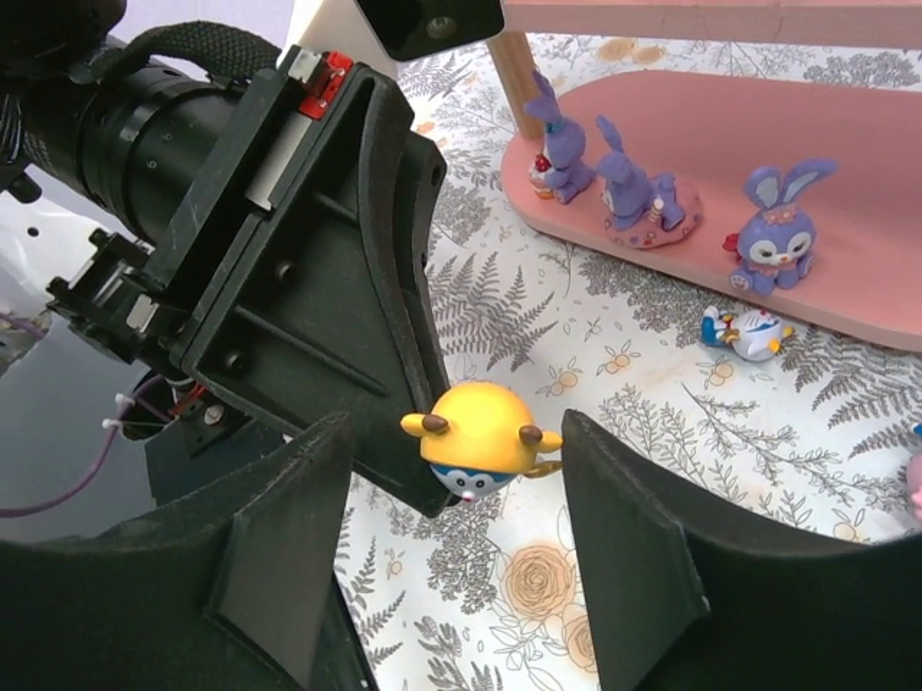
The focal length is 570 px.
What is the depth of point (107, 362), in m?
0.604
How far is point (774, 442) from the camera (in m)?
0.303
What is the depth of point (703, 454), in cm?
31.4
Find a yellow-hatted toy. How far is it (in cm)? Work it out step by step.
Location: (481, 438)
Edges: (434, 471), (531, 412)
Size in pixels = sqrt((531 - 434)**2 + (471 - 412)**2) = 114 px
Physical size ~ 2.8 cm
Distance = focal length * physical size / size in pixels = 570 * 2.8 / 114 = 14.0 cm
